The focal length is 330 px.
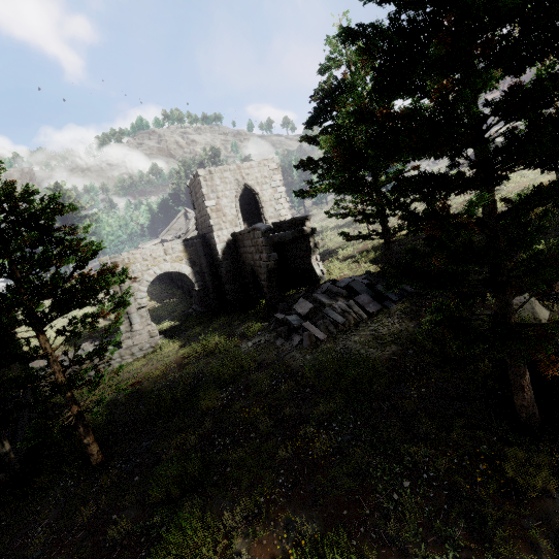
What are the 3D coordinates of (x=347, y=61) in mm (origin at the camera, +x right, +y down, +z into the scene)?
(2665, -8656, 12742)

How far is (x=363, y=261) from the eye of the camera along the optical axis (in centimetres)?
2067

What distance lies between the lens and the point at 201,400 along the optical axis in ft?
40.1

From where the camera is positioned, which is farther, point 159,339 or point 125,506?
point 159,339

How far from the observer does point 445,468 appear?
6.30m

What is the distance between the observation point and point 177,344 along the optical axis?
20.0 metres

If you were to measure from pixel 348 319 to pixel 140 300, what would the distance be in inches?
595

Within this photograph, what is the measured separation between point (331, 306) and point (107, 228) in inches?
2088

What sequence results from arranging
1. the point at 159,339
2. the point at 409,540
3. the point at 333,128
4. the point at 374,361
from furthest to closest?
the point at 159,339, the point at 333,128, the point at 374,361, the point at 409,540

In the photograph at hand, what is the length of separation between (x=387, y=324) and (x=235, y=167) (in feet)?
50.6

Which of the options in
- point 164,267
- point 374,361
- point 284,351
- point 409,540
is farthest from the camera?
point 164,267

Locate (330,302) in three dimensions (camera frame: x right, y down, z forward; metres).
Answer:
(2.20, 0.97, 14.42)

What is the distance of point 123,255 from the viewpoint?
21.9m

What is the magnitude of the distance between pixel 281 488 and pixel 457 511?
3231 millimetres

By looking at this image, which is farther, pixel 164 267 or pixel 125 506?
pixel 164 267

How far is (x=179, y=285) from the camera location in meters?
35.1

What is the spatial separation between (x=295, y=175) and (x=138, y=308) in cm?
5266

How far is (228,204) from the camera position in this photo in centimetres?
2224

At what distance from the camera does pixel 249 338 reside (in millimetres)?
16905

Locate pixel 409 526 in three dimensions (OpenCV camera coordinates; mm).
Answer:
(2072, 3921, 5497)

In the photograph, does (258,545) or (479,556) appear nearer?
(479,556)

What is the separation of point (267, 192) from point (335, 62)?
10.9 metres

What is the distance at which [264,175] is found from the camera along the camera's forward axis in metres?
23.2
